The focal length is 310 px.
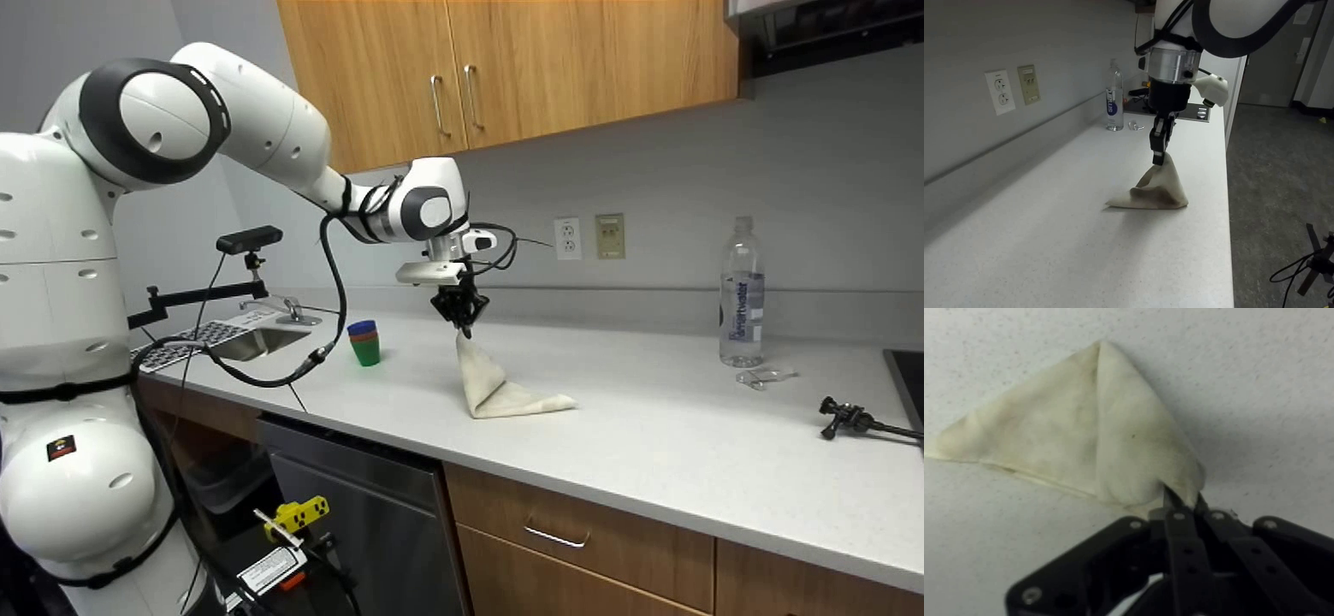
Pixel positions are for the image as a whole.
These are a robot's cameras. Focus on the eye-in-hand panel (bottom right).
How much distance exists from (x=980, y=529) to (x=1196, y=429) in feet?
0.820

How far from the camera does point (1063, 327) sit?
259mm

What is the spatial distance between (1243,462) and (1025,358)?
228mm

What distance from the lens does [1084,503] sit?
329 millimetres

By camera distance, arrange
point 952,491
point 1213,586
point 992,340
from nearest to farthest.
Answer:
point 1213,586
point 992,340
point 952,491

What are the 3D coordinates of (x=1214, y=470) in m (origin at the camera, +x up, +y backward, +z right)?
(-0.008, -0.319, 0.087)

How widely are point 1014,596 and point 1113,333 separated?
23.1 cm

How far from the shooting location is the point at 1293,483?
0.328 metres

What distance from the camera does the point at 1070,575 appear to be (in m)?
0.093

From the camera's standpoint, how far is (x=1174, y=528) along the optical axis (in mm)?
119

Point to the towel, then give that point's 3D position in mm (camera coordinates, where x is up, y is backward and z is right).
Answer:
(1047, 423), at (35, -287, -75)

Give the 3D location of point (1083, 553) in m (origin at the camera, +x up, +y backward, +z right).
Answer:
(-0.030, -0.103, -0.015)

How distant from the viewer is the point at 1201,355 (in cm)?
27.3

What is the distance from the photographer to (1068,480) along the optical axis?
0.312m

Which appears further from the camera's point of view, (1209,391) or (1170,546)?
(1209,391)

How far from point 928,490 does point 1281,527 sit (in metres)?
0.327

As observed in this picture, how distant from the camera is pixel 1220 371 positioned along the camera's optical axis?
0.279 meters

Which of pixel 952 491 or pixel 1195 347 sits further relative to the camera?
pixel 952 491
